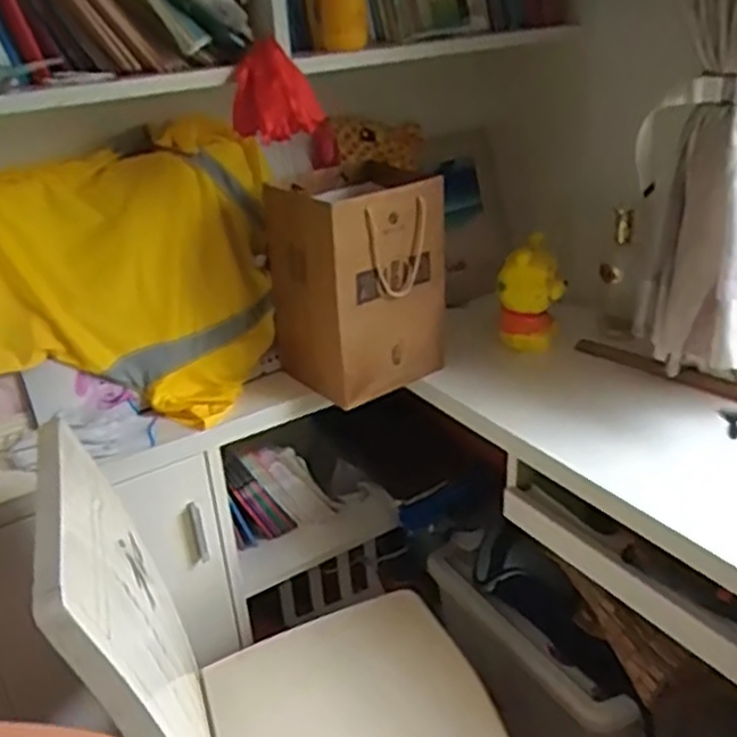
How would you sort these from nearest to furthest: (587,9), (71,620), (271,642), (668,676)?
(71,620), (668,676), (271,642), (587,9)

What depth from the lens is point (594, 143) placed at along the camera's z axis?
1.708 metres

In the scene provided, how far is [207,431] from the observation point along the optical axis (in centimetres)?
125.1

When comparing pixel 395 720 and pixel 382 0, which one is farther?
pixel 395 720

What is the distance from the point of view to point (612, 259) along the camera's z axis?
1.409m

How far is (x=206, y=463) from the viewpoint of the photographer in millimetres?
1257

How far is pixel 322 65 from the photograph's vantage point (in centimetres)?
119.3

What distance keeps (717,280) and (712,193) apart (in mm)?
122

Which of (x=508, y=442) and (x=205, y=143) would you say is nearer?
(x=508, y=442)

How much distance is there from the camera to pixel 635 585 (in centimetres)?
109.0

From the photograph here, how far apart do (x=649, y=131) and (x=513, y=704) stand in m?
0.959

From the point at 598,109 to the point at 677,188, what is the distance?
0.571 meters

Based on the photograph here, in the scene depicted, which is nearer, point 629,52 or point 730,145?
point 730,145

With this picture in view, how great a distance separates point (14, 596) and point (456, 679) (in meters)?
0.742

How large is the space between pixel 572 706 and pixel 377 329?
2.293 feet

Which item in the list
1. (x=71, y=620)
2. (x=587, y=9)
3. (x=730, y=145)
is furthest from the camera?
(x=587, y=9)

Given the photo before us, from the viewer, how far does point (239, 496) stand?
144.6 centimetres

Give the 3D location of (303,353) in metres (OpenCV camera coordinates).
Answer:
(-0.114, -0.027, 1.364)

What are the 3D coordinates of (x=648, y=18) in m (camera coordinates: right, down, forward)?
(0.541, -0.675, 1.505)

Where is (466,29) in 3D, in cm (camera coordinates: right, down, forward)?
(17.3, -59.8, 137.5)

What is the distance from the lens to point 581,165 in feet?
5.705

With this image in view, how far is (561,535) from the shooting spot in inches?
47.09

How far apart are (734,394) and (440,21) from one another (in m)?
0.786
